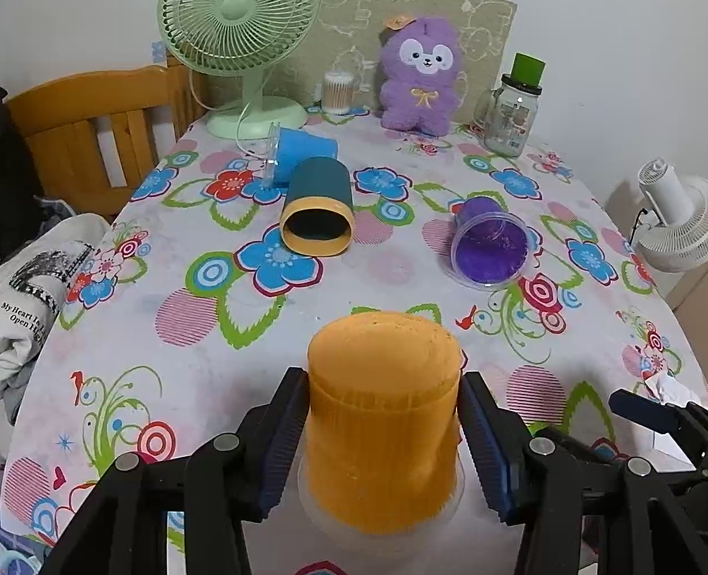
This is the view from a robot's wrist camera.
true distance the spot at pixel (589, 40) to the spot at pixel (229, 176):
74.2 cm.
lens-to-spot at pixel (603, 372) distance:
25.8 cm.
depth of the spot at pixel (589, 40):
46.0 cm.
